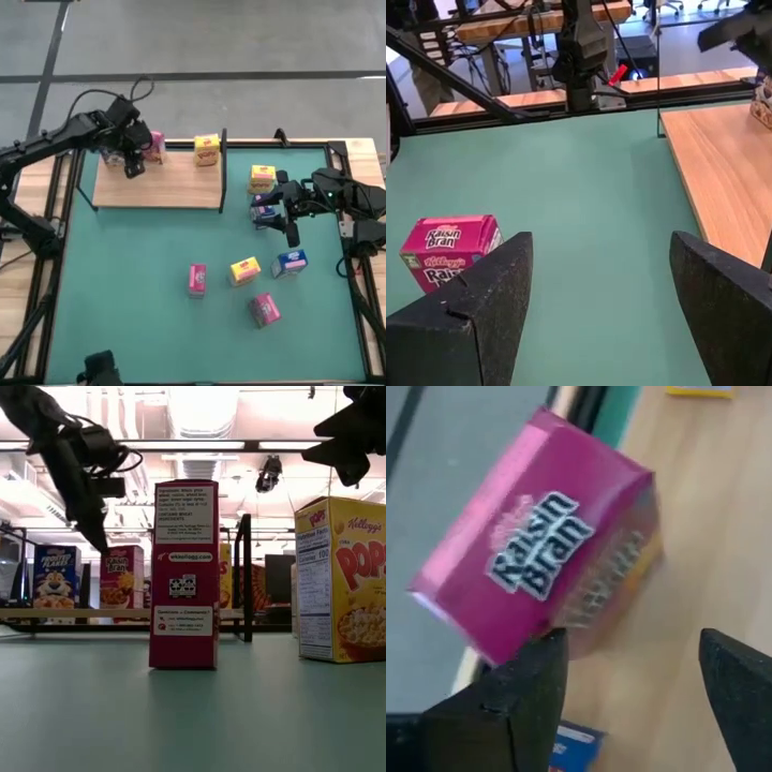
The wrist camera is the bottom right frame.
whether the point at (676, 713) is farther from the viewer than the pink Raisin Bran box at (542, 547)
yes
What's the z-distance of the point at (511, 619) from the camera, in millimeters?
approximately 95 millimeters
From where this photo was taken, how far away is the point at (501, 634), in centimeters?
approximately 9.5 centimeters
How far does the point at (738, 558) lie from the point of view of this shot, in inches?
approximately 7.6 inches
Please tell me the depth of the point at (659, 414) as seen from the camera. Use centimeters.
approximately 22.0 centimeters
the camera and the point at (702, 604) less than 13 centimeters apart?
no
